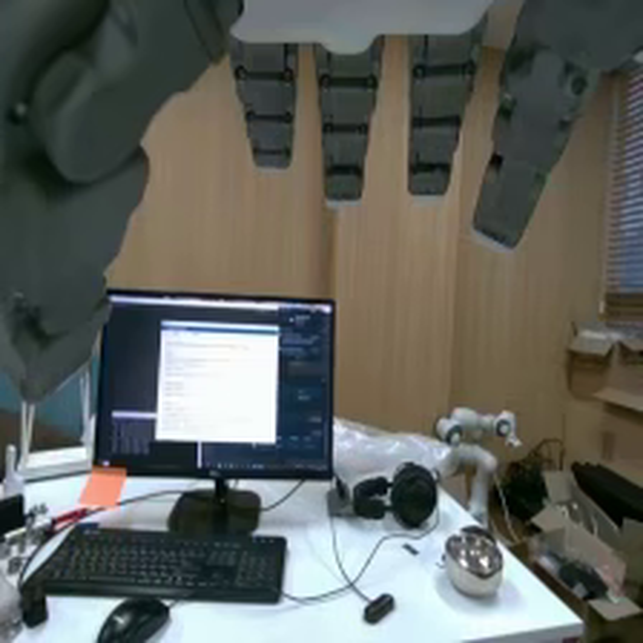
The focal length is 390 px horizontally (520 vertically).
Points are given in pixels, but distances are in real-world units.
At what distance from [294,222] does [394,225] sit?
65.6cm

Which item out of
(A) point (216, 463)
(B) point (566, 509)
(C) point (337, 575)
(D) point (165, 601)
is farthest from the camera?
(B) point (566, 509)

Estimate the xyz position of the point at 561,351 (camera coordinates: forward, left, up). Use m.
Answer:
(3.053, -1.839, -0.186)

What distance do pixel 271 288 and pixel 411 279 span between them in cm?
92.2

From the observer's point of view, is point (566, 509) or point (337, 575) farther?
point (566, 509)

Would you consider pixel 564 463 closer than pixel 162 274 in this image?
No

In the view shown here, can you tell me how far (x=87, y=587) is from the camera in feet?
2.211

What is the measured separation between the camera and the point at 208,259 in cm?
249.4

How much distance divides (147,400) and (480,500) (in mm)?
2228

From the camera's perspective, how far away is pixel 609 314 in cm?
305.0

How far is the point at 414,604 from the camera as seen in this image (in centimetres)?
70.0

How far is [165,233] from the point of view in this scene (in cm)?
244.4

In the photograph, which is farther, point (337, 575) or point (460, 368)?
point (460, 368)

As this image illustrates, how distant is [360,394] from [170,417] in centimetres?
174.1

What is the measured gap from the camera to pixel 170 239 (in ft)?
8.039

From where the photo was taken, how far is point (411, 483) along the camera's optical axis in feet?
3.102

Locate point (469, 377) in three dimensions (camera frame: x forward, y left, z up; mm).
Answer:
(2922, -1067, -322)

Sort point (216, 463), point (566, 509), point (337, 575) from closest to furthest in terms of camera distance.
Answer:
point (337, 575), point (216, 463), point (566, 509)

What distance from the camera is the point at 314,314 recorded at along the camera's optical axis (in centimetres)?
95.3

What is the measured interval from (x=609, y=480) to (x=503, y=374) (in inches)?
36.99

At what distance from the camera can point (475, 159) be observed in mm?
2914

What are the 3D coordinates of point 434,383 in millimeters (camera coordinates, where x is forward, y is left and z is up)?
(2612, -724, -316)

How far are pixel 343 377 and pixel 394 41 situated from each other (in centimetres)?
167.7
